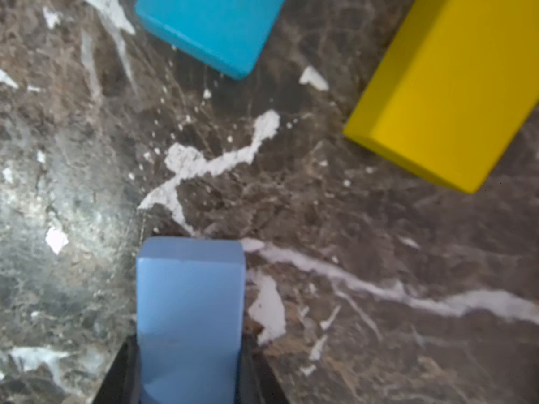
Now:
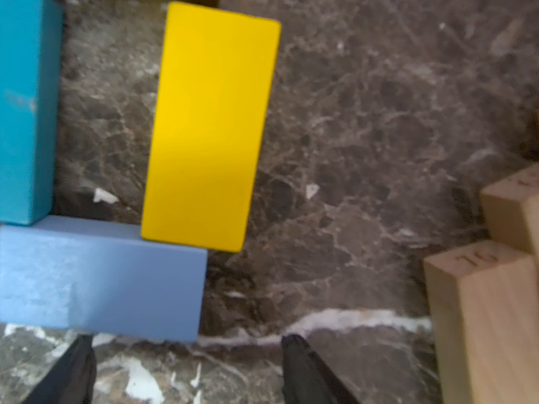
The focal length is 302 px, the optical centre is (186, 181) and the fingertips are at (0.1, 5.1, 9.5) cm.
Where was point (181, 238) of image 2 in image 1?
[413, 153]
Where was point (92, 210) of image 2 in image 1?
[289, 93]
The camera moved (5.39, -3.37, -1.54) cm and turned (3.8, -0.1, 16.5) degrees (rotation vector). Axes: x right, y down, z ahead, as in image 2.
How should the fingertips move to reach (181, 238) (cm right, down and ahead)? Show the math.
Match in image 1: (413, 153)
Lens distortion: small
Corrected for the turn = (413, 153) rotated by (-3.8, 0.1, -16.5) degrees = (397, 110)
Disparity in x = 397 - 181 = 216 px
Pixels from centre = 397 - 186 = 211 px
Depth = (focal length · move right - pixels from centre · move ahead) / disparity = (302 · 5.39 - 211 · (-1.54)) / 216 = (1627.78 - (-324.94)) / 216 = 1952.72 / 216 = 9.0 cm
Right of the camera = (x - centre x) · depth / focal length = (181 - 186) · 9.0 / 302 = -0.1 cm
Down from the camera = (y - centre y) · depth / focal length = (238 - 181) · 9.0 / 302 = 1.7 cm
Offset = (right, down, depth) - fingertips = (-0.1, 1.7, 9.0) - (0.1, 5.1, 9.5) = (-0.2, -3.4, -0.5) cm
Is that point where the fingertips would close? no
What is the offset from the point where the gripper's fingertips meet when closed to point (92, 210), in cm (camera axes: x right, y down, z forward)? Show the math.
Match in image 1: (289, 93)
Lens distortion: small
Corrected for the turn = (289, 93) rotated by (-3.8, 0.1, -16.5) degrees = (262, 89)
Disparity in x = 262 - 92 = 170 px
Pixels from centre = 262 - 186 = 76 px
Depth = (focal length · move right - pixels from centre · move ahead) / disparity = (302 · 5.39 - 76 · (-1.54)) / 170 = (1627.78 - (-117.04)) / 170 = 1744.82 / 170 = 10.3 cm
Right of the camera = (x - centre x) · depth / focal length = (92 - 186) · 10.3 / 302 = -3.2 cm
Down from the camera = (y - centre y) · depth / focal length = (210 - 181) · 10.3 / 302 = 1.0 cm
Offset = (right, down, depth) - fingertips = (-3.2, 1.0, 10.3) - (0.1, 5.1, 9.5) = (-3.3, -4.1, 0.8) cm
Is that point where the fingertips would close? no
